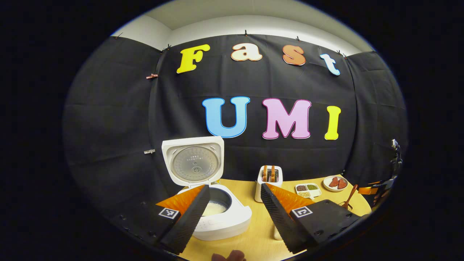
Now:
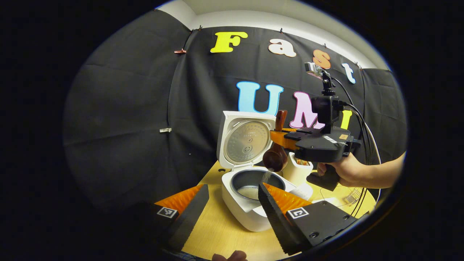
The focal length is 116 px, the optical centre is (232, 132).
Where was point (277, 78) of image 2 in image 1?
[242, 88]
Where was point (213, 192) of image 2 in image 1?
hidden
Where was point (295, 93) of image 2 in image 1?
[265, 101]
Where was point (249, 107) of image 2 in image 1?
[217, 124]
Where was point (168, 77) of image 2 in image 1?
[144, 103]
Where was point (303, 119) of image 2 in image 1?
[278, 128]
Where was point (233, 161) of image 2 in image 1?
[187, 180]
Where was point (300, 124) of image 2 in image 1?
[275, 134]
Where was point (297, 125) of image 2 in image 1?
[271, 136]
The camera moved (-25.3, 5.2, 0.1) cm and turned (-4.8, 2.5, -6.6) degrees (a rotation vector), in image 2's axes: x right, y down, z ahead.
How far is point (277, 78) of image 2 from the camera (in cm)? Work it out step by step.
Same point in image 1: (242, 88)
Lens distortion: too large to triangulate
Estimated depth ≈ 72.9 cm
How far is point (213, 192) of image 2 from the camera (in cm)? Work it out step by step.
Same point in image 1: hidden, so can't triangulate
Estimated depth ≈ 49.1 cm
